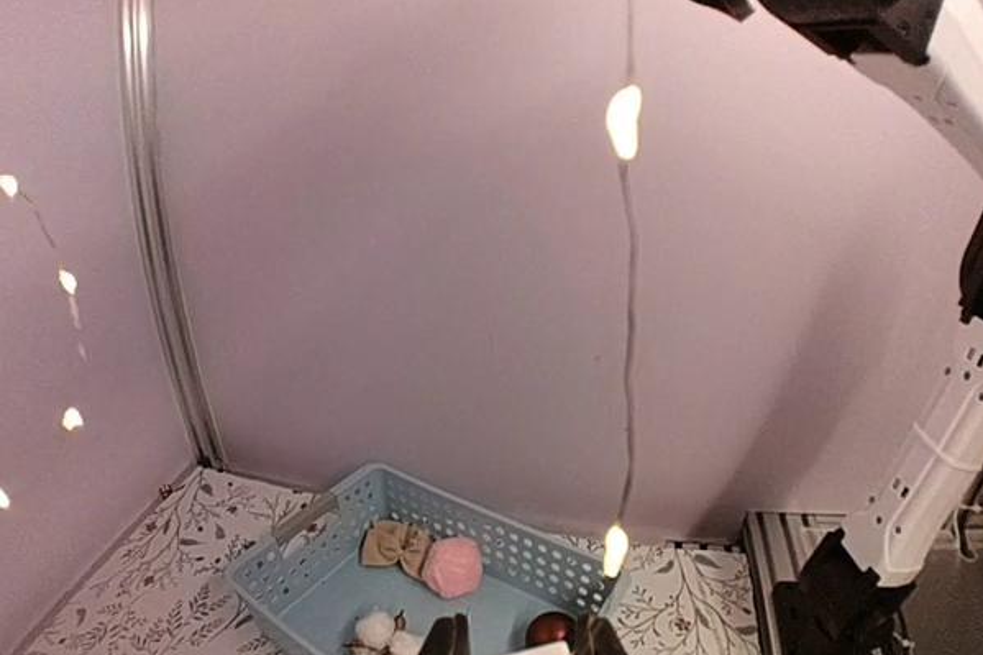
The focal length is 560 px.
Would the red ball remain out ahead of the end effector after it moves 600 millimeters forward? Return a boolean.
False
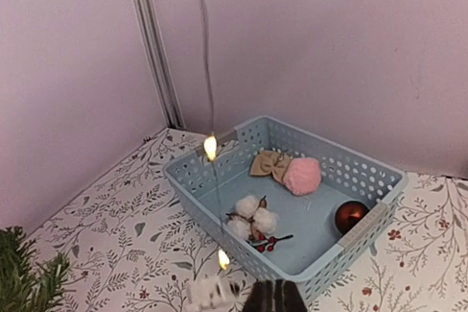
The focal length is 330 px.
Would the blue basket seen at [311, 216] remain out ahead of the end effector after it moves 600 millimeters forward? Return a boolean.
False
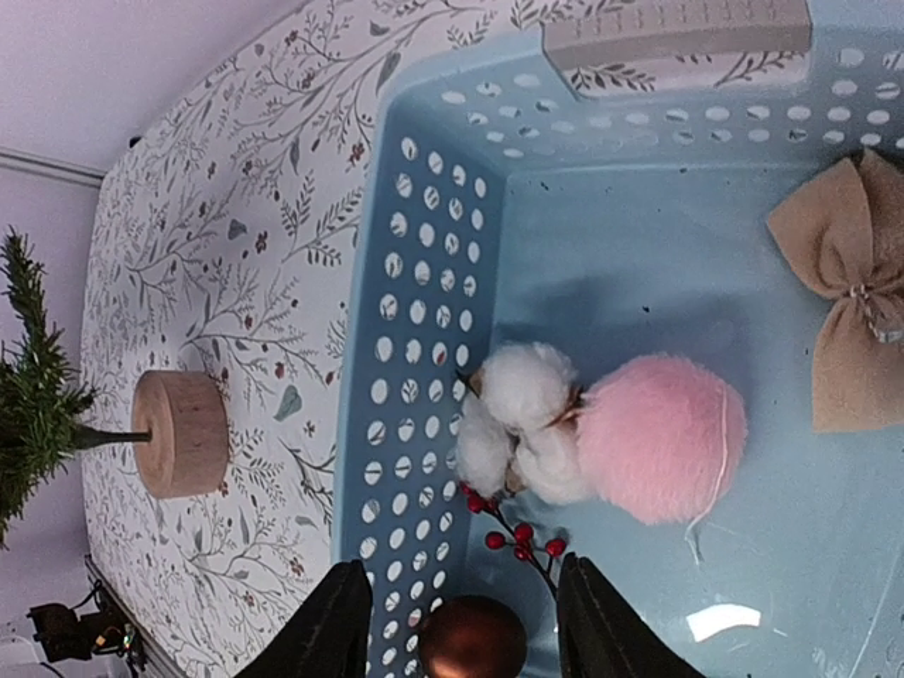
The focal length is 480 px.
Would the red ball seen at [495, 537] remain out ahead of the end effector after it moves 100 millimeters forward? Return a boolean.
False
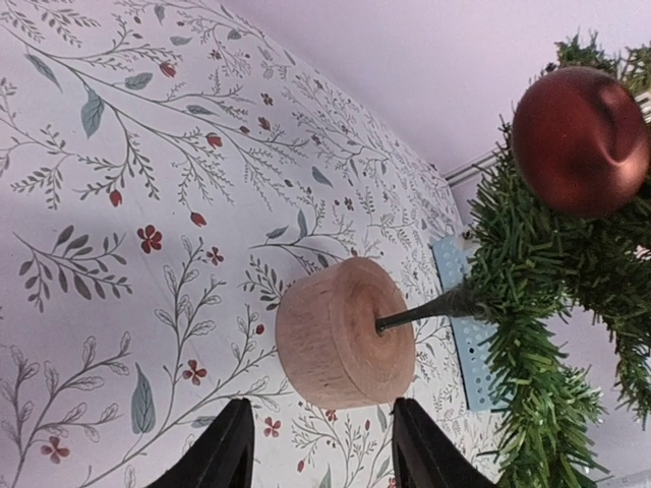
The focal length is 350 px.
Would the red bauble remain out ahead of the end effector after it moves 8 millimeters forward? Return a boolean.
True
